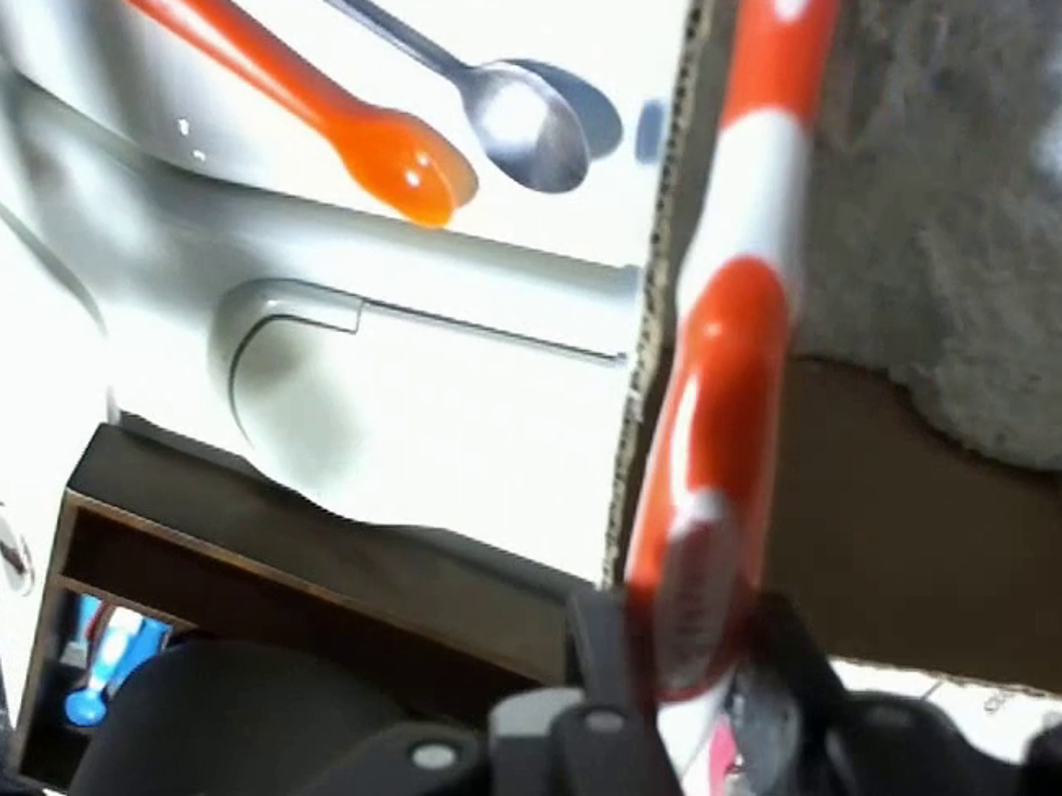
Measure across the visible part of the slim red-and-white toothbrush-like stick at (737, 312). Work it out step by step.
Real size ≈ 1.3 cm
Edges: (683, 305), (795, 321)
Size in pixels = sqrt((795 - 683)^2 + (321 - 305)^2) = 113 px
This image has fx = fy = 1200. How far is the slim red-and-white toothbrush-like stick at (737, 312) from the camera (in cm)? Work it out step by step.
Depth = focal length * real size / size in pixels = 1200 * 1.3 / 113 = 13.8 cm
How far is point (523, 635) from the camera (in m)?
0.620
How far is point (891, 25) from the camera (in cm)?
33.3
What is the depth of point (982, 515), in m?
0.330
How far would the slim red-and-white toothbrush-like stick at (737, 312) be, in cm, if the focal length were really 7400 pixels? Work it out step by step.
Depth = focal length * real size / size in pixels = 7400 * 1.3 / 113 = 85.1 cm
